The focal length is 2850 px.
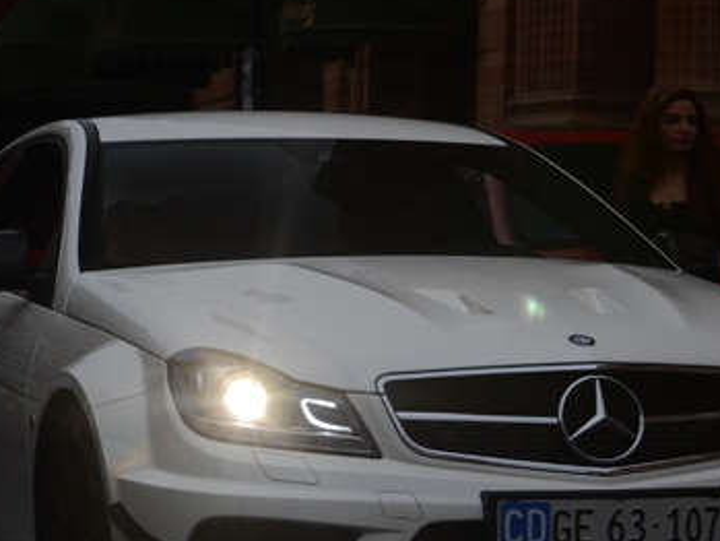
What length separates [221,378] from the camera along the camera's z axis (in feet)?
20.4

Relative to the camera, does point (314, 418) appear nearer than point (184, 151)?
Yes

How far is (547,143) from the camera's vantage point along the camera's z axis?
514 inches

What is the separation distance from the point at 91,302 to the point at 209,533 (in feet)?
3.34

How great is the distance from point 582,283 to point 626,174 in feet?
14.7

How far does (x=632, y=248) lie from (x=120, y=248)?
4.81 feet

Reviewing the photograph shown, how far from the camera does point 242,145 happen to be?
7.76 m

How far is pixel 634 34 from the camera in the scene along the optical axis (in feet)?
88.8

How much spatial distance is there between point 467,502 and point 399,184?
191 centimetres

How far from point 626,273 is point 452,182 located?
2.81 ft

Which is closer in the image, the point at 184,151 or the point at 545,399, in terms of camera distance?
the point at 545,399

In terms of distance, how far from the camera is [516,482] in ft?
19.8

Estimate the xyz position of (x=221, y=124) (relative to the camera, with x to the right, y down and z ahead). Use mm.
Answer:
(-384, -404, 7939)

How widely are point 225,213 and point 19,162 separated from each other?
3.54 feet

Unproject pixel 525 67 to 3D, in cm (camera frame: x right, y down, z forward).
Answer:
(161, -198, 2777)

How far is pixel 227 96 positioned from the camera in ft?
151

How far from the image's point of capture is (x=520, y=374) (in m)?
6.18

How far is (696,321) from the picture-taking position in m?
6.57

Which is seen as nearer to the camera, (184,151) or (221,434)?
(221,434)

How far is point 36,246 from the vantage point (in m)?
8.10

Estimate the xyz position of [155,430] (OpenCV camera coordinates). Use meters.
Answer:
(-0.45, 0.35, 6.22)
